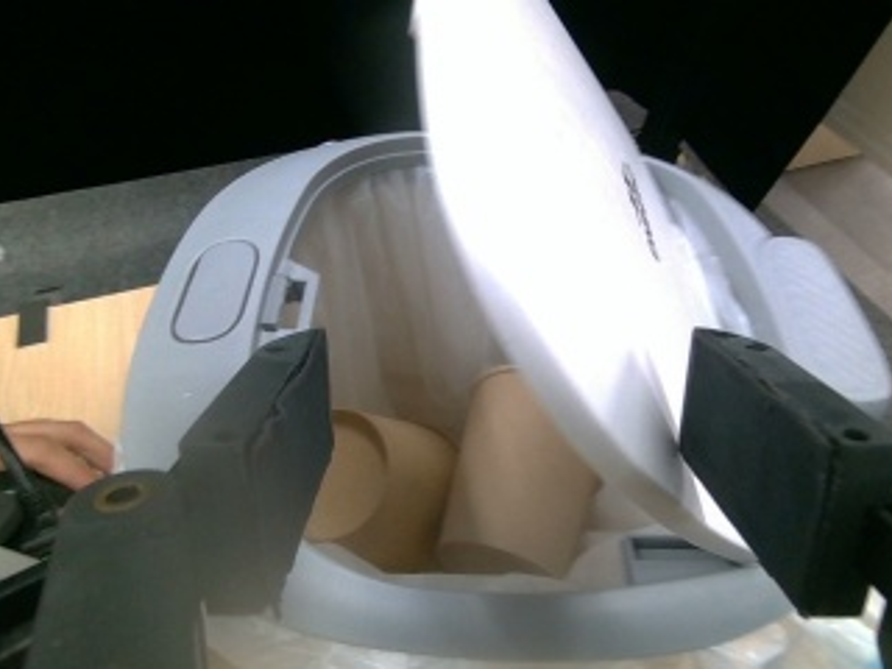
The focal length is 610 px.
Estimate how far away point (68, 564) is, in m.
0.06
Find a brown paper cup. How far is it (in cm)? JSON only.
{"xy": [525, 483], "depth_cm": 24.5}
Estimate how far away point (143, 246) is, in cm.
147.4
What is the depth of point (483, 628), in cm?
13.0
